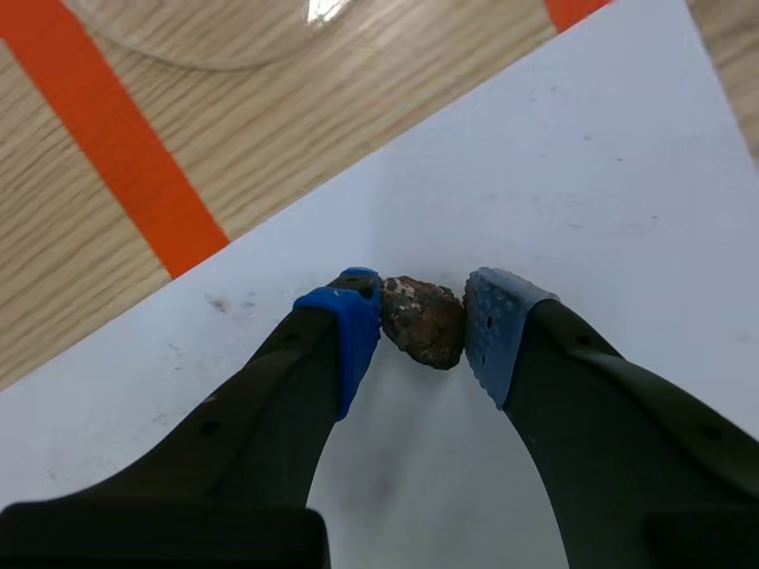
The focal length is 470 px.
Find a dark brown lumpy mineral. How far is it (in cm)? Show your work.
Location: (422, 314)
Endpoints: (382, 319), (463, 325)
Apparent span = √((463 - 382)² + (325 - 319)²) = 81 px
Physical span ≈ 2.3 cm
Distance from the camera = focal length × physical span / apparent span = 470 × 2.3 / 81 = 13.3 cm
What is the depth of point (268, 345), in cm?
9.7
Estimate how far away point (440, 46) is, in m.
0.11
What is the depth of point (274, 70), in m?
0.11
